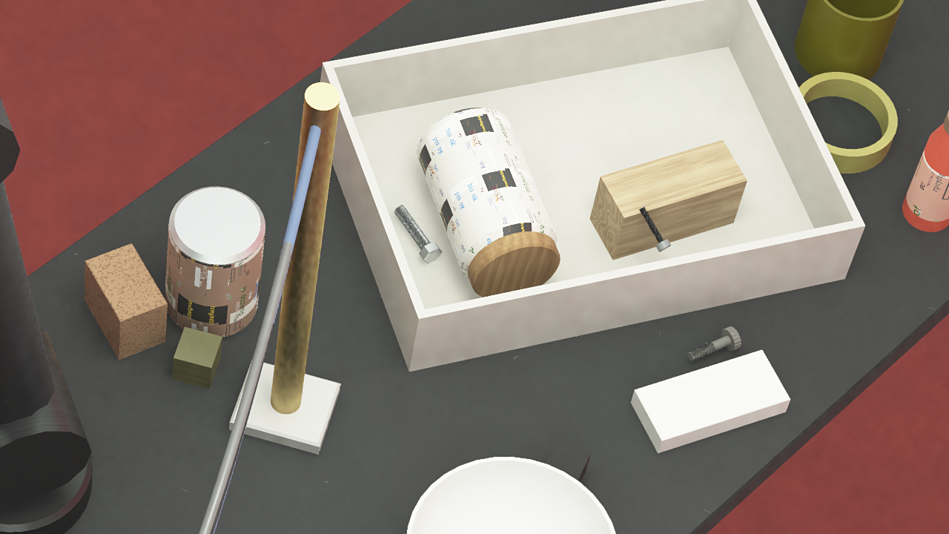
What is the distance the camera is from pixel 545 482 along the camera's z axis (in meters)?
2.224

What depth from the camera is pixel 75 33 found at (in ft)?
11.951

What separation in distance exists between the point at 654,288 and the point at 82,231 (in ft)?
4.236

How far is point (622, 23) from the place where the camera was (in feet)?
8.098

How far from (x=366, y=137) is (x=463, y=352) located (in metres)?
0.230

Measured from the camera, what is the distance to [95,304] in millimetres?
2295

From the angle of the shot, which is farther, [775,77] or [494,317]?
[775,77]

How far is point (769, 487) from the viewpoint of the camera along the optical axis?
3.377 metres

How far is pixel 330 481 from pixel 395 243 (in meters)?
0.195

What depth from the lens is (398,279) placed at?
2293mm

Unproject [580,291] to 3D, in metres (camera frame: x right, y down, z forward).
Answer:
(0.083, 0.020, 2.301)

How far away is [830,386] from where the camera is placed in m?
2.357

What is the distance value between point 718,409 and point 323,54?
1465mm

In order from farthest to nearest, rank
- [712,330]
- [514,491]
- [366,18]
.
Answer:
[366,18] → [712,330] → [514,491]

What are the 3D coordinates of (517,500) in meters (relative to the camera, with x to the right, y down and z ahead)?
(0.033, 0.178, 2.233)

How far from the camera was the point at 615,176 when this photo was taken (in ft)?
7.793

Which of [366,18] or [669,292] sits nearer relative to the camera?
[669,292]
